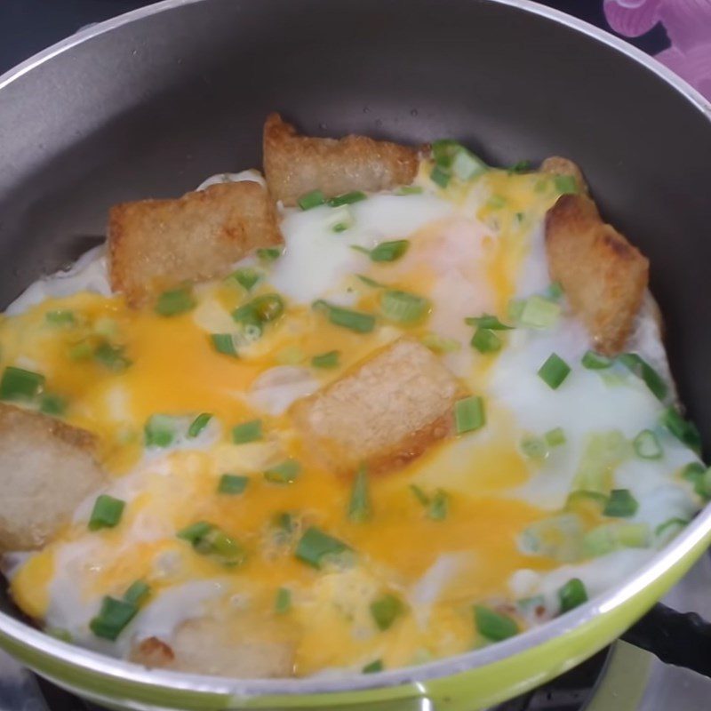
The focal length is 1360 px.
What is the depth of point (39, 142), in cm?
40.4
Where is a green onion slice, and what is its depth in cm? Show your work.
Location: (360, 498)
Edges: (358, 523), (363, 466)
Size in the image = √((363 - 358)² + (523 - 466)²) = 57 px
Physical size ≈ 1.4 cm
Depth = focal length × physical size / size in the image = 1360 × 1.4 / 57 = 33.4 cm
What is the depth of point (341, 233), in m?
0.396
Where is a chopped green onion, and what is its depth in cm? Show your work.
Location: (213, 543)
Edges: (184, 528), (244, 559)
Size in the image = √((244 - 184)² + (559 - 528)²) = 68 px
Physical size ≈ 1.7 cm
Depth = focal length × physical size / size in the image = 1360 × 1.7 / 68 = 34.0 cm
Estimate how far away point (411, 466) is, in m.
0.349
